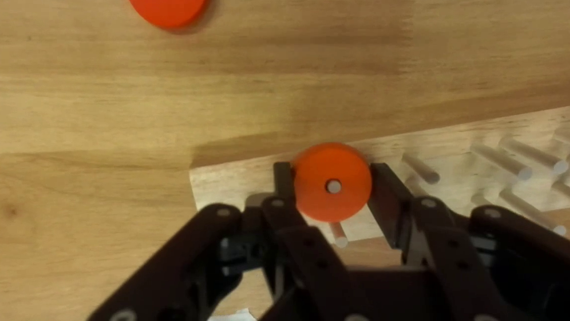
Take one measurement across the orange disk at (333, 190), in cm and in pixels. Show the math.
Physical size ~ 3.4 cm
Edges: (330, 142), (335, 221)
Size in pixels = sqrt((335 - 330)**2 + (221 - 142)**2) = 79 px
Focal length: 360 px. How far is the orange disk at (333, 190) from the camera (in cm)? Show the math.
Depth = focal length * physical size / size in pixels = 360 * 3.4 / 79 = 15.5 cm
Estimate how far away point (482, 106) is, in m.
0.181
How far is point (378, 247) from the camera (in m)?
0.203
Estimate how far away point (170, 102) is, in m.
0.178
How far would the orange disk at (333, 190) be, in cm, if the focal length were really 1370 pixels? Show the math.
Depth = focal length * physical size / size in pixels = 1370 * 3.4 / 79 = 59.0 cm
